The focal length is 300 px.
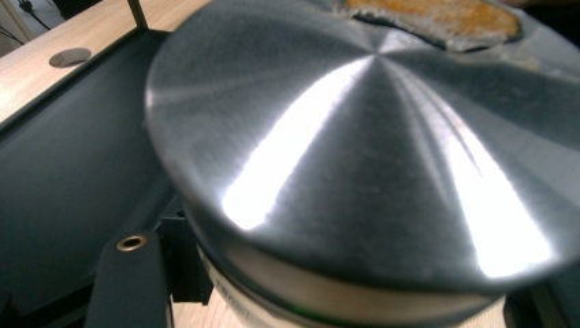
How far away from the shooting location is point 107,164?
23.8cm

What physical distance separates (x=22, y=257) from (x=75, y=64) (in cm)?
24.5

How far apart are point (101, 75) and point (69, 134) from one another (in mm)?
92

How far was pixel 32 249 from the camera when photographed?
0.190 metres

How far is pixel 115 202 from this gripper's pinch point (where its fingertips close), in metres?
0.171

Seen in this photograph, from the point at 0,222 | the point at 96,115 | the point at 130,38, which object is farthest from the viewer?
the point at 130,38

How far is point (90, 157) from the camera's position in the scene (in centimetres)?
24.3

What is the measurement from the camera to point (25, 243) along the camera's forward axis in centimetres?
19.2

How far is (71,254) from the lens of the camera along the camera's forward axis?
0.620 feet

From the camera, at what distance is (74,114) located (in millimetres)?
277

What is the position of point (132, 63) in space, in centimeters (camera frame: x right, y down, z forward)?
(-18.0, -11.5, 33.6)

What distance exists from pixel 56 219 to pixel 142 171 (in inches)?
2.50

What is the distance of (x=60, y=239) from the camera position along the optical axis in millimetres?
195

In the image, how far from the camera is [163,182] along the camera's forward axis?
22.7 centimetres

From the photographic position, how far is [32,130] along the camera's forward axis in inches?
10.32

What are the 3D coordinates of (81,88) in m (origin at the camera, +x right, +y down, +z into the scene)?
(-0.215, -0.079, 0.304)

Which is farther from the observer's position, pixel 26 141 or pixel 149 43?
pixel 149 43

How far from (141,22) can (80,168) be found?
0.248 m

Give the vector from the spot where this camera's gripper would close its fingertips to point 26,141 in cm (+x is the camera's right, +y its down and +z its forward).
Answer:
(-23.7, -2.7, 14.0)

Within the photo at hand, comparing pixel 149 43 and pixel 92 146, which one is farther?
pixel 149 43

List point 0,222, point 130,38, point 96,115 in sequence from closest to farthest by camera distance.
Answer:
point 0,222, point 96,115, point 130,38

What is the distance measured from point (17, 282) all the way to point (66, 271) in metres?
0.025

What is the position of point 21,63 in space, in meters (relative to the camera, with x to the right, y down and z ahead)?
(-0.311, -0.117, 0.341)

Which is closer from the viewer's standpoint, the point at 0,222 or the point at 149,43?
the point at 0,222

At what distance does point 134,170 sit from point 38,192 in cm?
6.8
